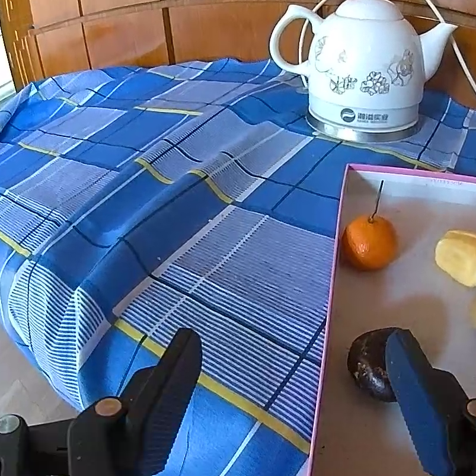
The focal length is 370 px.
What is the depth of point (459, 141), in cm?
43.6
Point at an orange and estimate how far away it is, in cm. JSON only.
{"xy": [369, 240], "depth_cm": 25.1}
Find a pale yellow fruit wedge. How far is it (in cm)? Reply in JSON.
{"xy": [461, 254], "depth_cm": 24.8}
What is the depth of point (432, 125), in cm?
47.4
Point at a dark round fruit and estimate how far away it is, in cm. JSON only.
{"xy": [366, 356], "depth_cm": 18.5}
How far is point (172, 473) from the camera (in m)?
0.17
